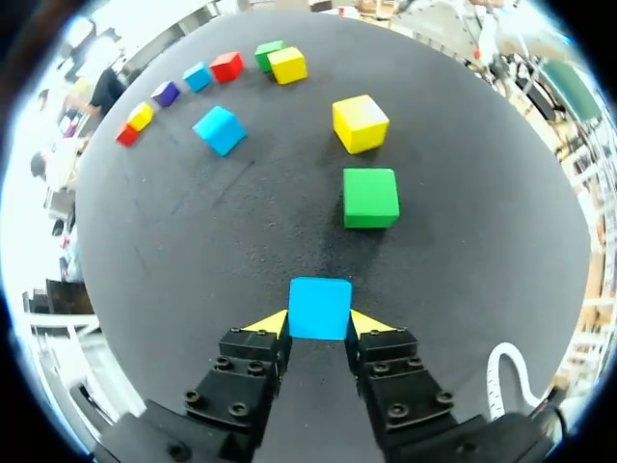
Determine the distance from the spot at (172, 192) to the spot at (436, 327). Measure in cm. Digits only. 26.1
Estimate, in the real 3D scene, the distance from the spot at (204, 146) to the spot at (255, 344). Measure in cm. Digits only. 18.7
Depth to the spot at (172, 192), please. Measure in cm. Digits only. 16.1
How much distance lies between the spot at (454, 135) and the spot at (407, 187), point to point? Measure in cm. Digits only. 8.8
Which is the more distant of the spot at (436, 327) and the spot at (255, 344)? spot at (436, 327)
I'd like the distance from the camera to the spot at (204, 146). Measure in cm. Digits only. 16.7
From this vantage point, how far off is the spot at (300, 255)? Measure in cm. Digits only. 13.9
